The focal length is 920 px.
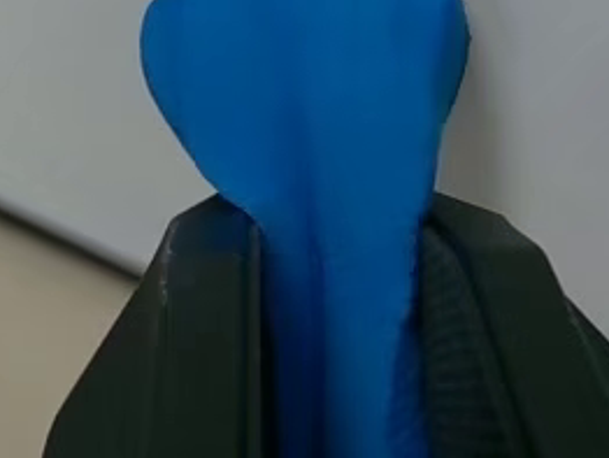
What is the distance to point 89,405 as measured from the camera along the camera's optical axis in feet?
0.223

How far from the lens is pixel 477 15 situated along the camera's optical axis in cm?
10.5

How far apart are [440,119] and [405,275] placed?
1.7 centimetres

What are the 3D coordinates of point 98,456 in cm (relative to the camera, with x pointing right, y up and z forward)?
(-1.4, -1.6, 6.5)

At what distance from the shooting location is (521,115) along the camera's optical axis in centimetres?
11.2

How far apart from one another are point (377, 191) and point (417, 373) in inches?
0.66

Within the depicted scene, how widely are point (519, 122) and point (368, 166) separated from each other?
0.106ft

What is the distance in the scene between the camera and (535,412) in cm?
6.8

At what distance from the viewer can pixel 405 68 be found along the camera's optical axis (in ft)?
0.295

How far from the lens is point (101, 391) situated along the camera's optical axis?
69 millimetres

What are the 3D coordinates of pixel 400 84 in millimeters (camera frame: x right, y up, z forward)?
(9, 14, 90)

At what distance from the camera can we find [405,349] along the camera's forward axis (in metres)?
0.084

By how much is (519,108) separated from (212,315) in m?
0.056

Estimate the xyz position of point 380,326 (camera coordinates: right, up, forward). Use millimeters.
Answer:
(7, -9, 84)

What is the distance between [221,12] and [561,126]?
0.044 m

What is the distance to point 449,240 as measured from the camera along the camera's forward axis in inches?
3.29

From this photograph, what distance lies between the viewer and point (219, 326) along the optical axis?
7.1cm
